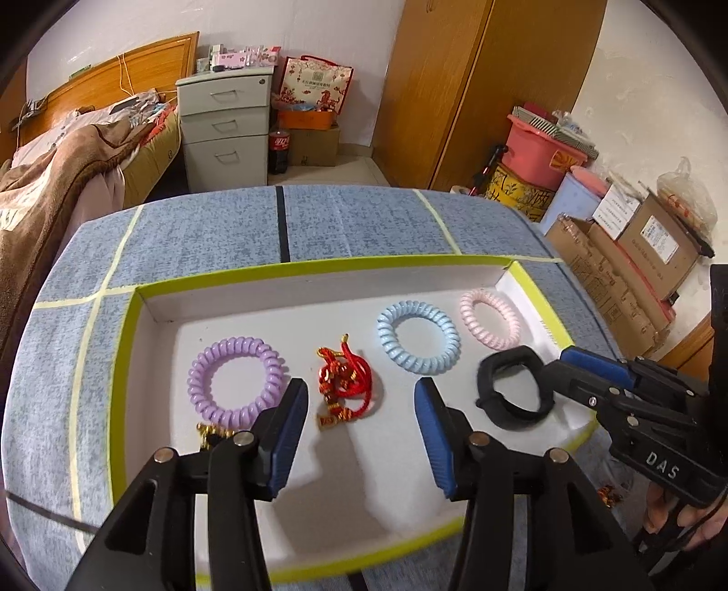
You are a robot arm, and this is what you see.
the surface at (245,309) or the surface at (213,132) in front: the surface at (245,309)
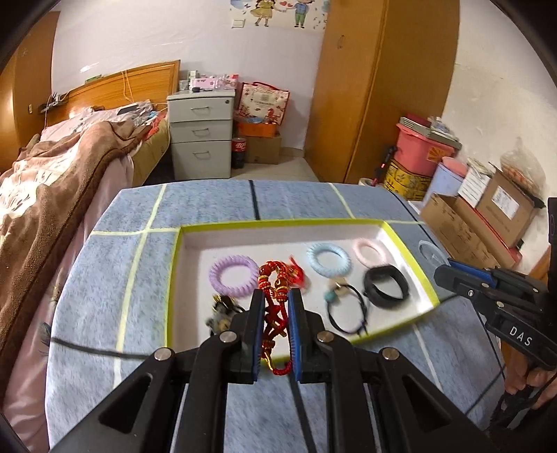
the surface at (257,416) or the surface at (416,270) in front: the surface at (257,416)
